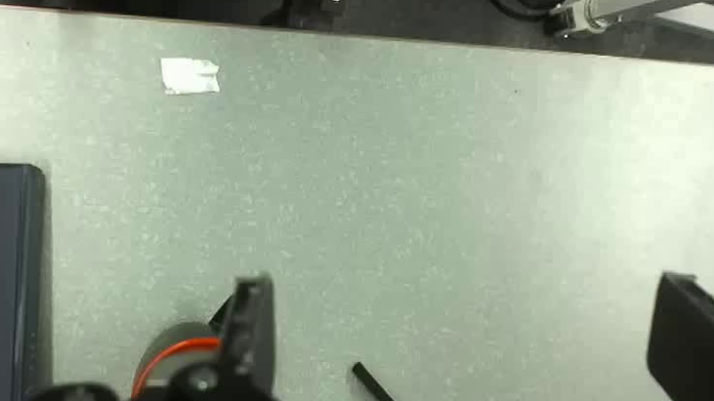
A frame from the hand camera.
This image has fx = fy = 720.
<question>Find the depth of the spot at [580, 198].</question>
<answer>Approx. 0.636 metres</answer>
<question>In terms of depth, which comes first from the camera: the spot at [433, 398] or the spot at [76, 209]?</question>
<answer>The spot at [76, 209]</answer>
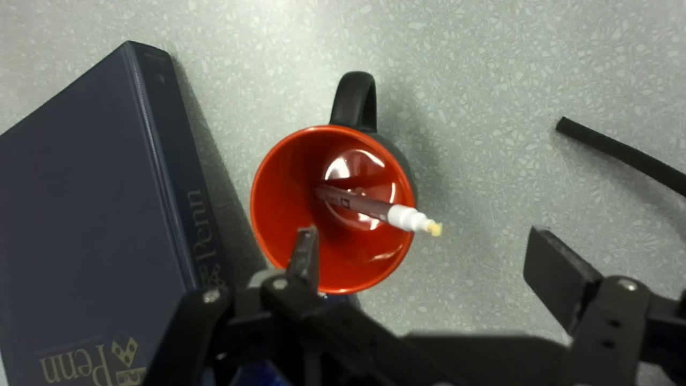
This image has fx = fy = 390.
<question>Find the depth of the spot at [128, 322].</question>
<answer>Approx. 0.291 metres</answer>
<question>In terms of depth, which comes first from the camera: the spot at [527, 254] or the spot at [349, 175]?</question>
<answer>The spot at [527, 254]</answer>
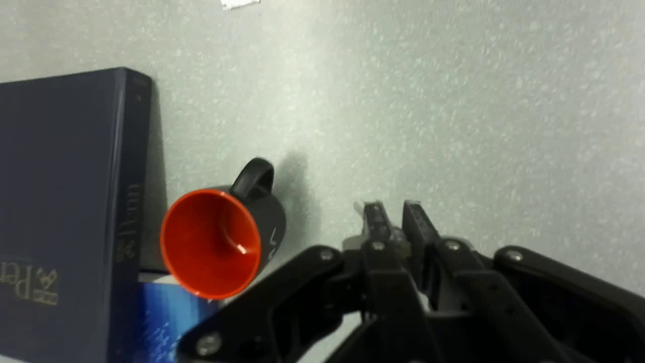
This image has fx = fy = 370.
<question>Find the depth of the spot at [185, 183].</question>
<answer>Approx. 0.398 metres</answer>
